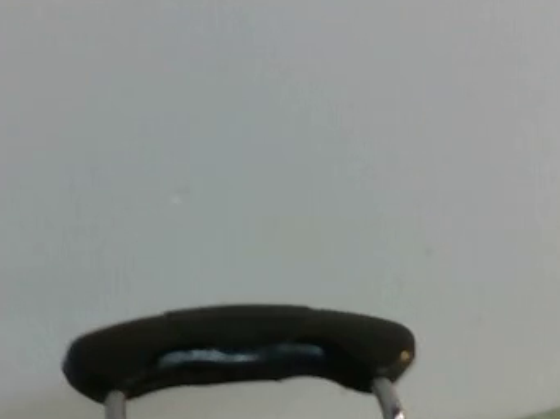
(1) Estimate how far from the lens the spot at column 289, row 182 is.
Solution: ~36.2 cm
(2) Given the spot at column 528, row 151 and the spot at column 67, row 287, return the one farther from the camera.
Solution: The spot at column 528, row 151
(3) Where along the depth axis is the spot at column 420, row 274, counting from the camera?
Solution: ~41.8 cm
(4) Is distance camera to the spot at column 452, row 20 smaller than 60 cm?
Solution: Yes
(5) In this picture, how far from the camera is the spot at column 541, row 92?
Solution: ~40.1 cm
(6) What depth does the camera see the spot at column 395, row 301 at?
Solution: ~41.9 cm
